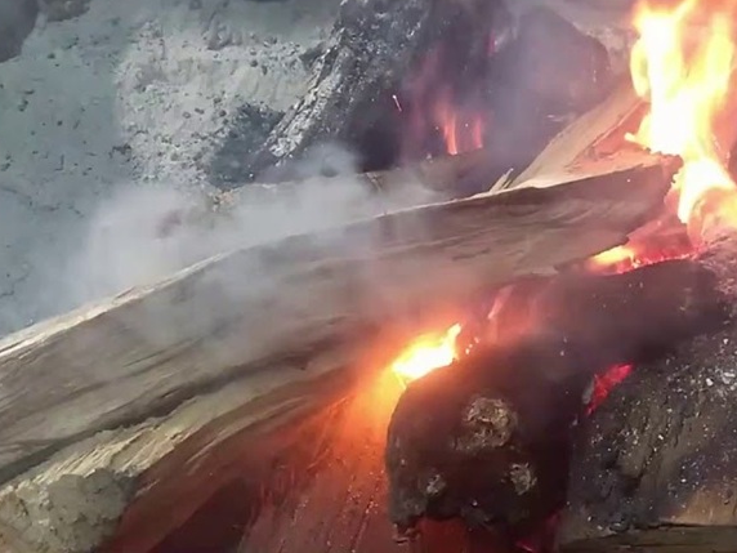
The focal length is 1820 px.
Input: Please tell me whether the fire at pixel x=723, y=38 or the burning log at pixel x=531, y=395 is farther from the camera.
Output: fire
Input: How far does the fire at pixel x=723, y=38 sit from the burning log at pixel x=531, y=395? (Unit: cm) Just the number.
Output: 36.7
